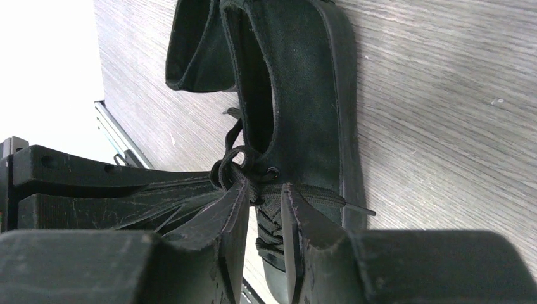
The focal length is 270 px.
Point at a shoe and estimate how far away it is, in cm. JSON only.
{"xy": [289, 37], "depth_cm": 14.9}
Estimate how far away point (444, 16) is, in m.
0.14
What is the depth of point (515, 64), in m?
0.12
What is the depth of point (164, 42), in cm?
35.2
